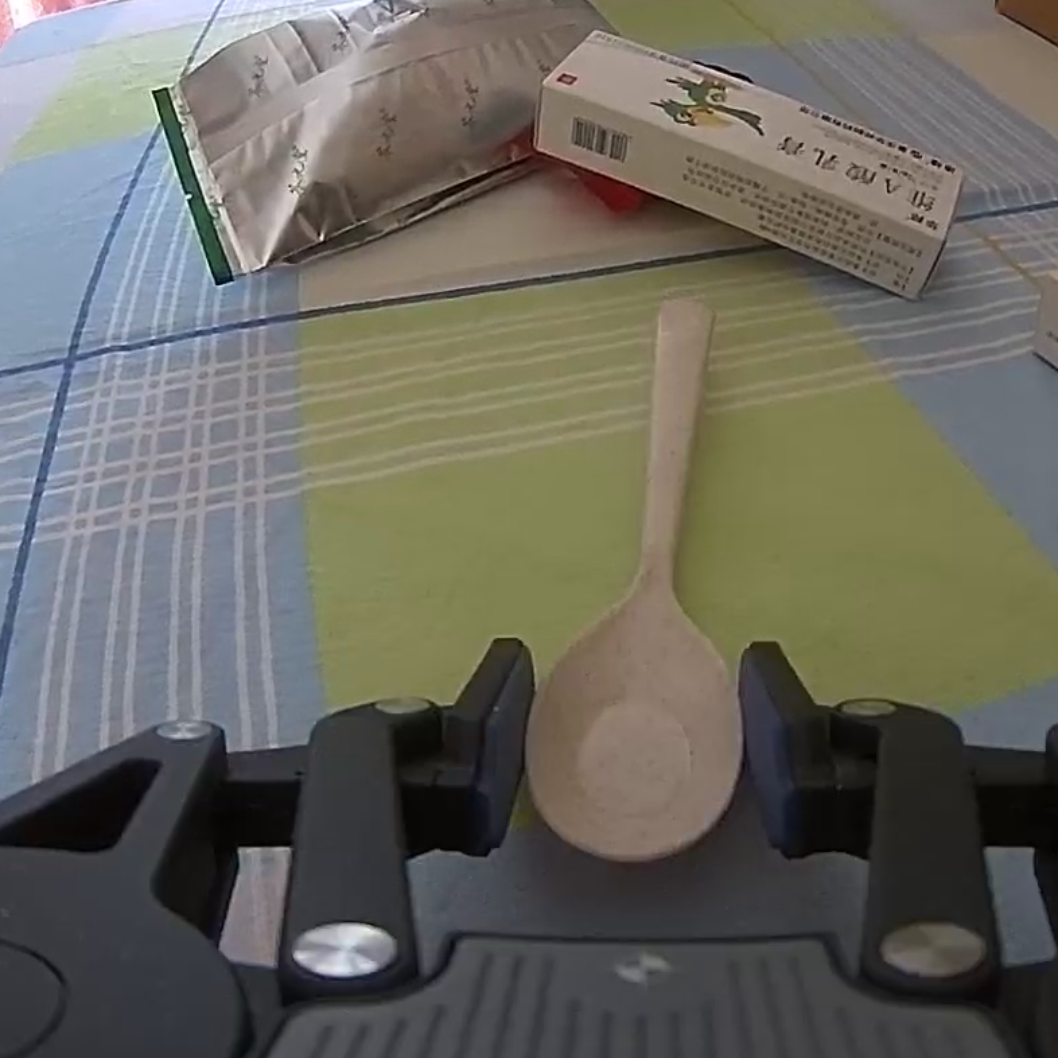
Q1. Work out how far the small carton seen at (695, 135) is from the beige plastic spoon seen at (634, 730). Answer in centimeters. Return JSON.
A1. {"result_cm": 18}

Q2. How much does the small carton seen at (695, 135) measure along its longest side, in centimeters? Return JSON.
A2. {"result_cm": 12}

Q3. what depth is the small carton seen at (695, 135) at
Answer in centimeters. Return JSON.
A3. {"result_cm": 28}

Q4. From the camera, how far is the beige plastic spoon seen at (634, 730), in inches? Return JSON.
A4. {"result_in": 6}

